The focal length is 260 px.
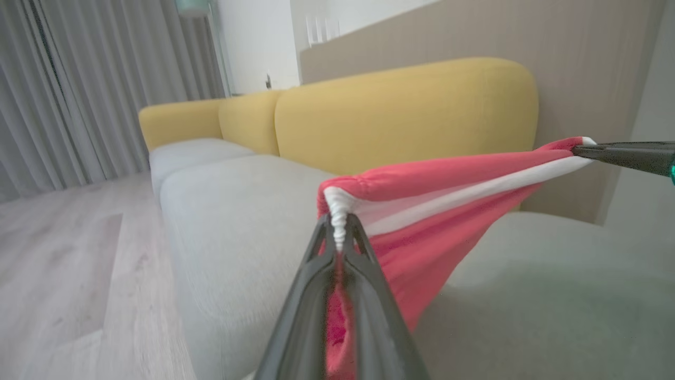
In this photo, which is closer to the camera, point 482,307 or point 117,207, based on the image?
point 482,307

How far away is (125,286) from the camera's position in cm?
96.5

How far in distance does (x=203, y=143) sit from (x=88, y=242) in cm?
93.5

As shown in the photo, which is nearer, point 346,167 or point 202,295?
point 202,295

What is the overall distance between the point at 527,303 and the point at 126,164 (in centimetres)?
348.1

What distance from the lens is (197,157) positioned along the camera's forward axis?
4.582 ft

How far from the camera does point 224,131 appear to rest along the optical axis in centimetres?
220.7

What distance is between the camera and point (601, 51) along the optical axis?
22.24 inches

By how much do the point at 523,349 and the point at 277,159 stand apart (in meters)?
1.155

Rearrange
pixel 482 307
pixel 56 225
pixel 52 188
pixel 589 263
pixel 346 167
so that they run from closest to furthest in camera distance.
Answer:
1. pixel 482 307
2. pixel 589 263
3. pixel 346 167
4. pixel 56 225
5. pixel 52 188

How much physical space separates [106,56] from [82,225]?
1.864m

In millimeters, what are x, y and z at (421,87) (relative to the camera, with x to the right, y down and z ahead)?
(214, -292, 653)

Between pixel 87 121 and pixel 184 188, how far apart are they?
2.548m

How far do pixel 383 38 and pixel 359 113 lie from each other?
466 millimetres

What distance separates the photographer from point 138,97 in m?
2.603

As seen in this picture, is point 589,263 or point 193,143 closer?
point 589,263

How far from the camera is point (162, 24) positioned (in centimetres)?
255.5

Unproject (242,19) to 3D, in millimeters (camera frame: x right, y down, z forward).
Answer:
(-781, -1499, 2063)

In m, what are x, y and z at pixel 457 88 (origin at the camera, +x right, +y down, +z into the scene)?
(0.272, -0.257, 0.578)

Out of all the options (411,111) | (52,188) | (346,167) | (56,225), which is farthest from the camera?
(52,188)

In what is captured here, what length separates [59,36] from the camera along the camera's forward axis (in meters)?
2.137

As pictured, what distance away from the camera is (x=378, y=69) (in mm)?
1118

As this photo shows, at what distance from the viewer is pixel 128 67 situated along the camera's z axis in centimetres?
249.2
